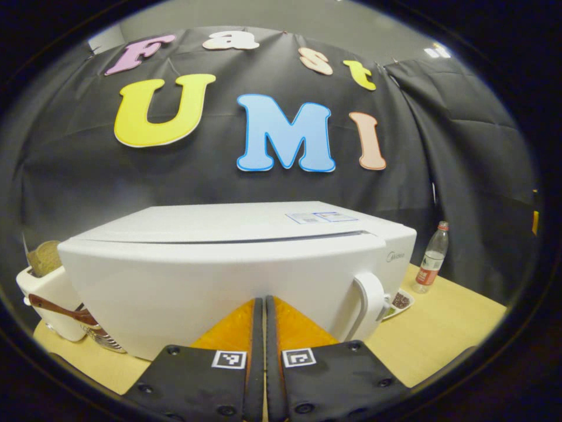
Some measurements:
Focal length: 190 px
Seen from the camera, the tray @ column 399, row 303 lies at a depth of 355 millimeters.
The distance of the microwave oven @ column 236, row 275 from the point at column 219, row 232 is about 59 millimeters.
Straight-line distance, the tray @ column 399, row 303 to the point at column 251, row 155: 648 millimeters.
